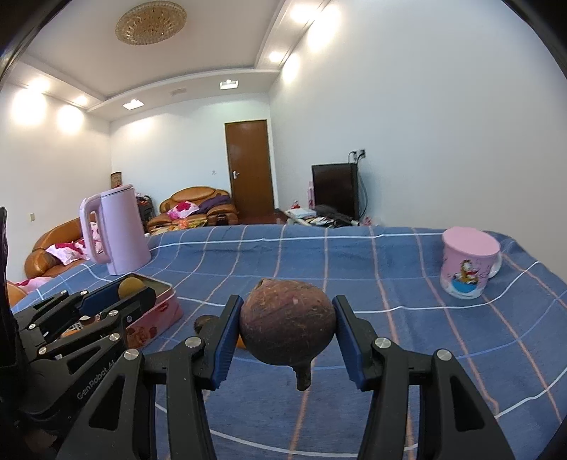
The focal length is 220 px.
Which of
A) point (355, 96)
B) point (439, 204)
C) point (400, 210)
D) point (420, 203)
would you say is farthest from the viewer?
point (355, 96)

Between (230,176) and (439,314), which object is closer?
(439,314)

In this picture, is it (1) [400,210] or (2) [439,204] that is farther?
(1) [400,210]

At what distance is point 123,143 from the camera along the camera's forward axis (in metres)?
3.24

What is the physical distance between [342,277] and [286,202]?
11.986 feet

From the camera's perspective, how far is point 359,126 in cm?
148.5

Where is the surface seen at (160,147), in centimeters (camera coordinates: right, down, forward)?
(-253.0, -193.9, 353.4)

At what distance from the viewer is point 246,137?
401.4cm

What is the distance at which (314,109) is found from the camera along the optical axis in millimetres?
2138

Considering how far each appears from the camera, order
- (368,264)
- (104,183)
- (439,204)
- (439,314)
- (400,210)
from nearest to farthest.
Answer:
(439,314), (368,264), (439,204), (400,210), (104,183)

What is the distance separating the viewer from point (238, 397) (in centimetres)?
15.8

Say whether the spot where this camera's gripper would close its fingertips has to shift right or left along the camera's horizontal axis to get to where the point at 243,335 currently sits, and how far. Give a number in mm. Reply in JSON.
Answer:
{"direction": "left", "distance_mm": 21}

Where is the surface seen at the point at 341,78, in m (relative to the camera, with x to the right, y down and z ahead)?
(0.496, -1.474, 1.474)

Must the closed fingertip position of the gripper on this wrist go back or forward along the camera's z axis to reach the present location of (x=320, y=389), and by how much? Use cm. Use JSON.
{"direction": "forward", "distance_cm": 3.1}

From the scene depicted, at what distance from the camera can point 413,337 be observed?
195 millimetres

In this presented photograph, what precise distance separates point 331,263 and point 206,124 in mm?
4447

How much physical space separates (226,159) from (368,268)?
426.3cm

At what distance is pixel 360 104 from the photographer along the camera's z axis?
4.527 ft

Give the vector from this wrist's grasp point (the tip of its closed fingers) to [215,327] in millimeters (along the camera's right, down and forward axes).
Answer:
(-31, -1, -45)

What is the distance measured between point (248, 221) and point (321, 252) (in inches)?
153.28

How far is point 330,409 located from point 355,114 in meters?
1.86

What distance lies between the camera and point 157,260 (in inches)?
19.64

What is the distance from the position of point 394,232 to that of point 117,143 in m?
5.13

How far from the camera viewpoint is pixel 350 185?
5.105ft

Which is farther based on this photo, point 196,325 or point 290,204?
point 290,204

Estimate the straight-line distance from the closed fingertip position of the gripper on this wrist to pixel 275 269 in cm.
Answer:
26.7

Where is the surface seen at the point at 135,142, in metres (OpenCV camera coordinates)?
(-3.093, -2.087, 3.328)
